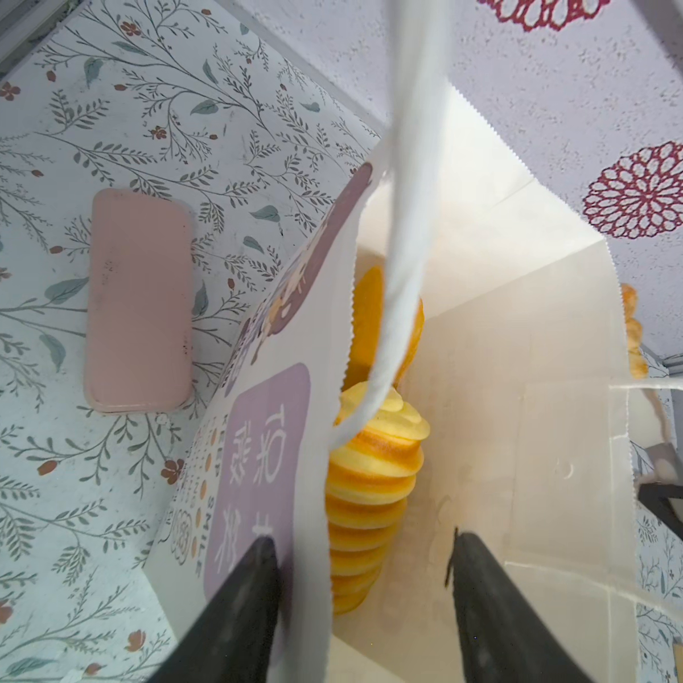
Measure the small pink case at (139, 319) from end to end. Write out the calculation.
True size ~ 16.2 cm
Edges: (136, 411), (144, 195)
Size in pixels = sqrt((144 - 136)**2 + (411 - 195)**2) = 216 px
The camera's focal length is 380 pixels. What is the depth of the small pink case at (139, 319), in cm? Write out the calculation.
Depth = focal length * true size / size in pixels = 380 * 16.2 / 216 = 28.5 cm
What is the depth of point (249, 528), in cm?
10.4
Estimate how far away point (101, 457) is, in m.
0.281
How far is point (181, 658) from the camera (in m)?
0.060
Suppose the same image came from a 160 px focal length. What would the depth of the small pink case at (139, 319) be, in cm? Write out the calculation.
Depth = focal length * true size / size in pixels = 160 * 16.2 / 216 = 12.0 cm
